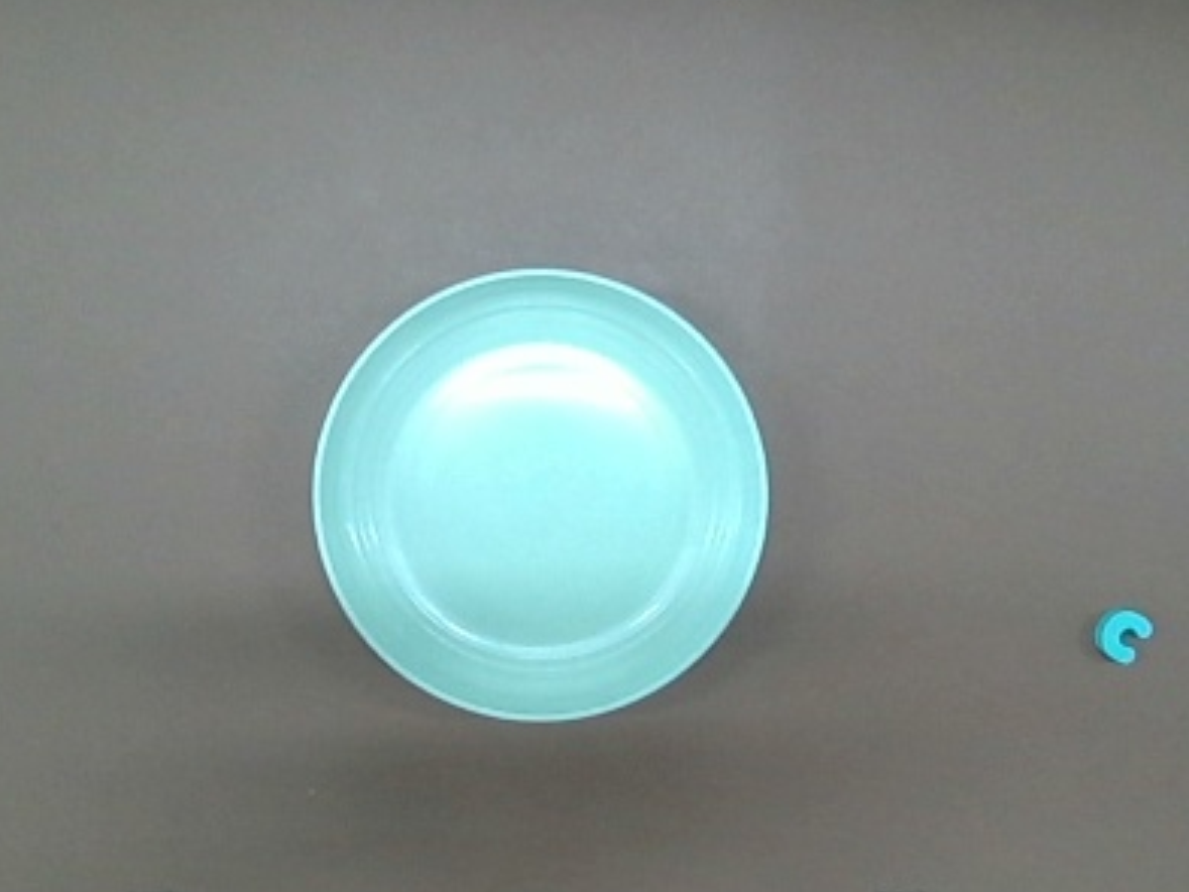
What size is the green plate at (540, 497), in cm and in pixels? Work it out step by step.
True span ≈ 19.9 cm
Edges: (313, 495), (769, 495)
Apparent span = 769 - 313 = 456 px
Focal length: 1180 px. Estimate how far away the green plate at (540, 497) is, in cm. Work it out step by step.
Distance from the camera = focal length · true span / apparent span = 1180 · 19.9 / 456 = 51.5 cm
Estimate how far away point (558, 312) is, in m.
0.517
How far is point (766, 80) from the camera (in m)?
0.530
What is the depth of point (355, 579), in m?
0.512
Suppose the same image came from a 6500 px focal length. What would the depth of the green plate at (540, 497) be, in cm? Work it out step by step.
Distance from the camera = focal length · true span / apparent span = 6500 · 19.9 / 456 = 283.7 cm
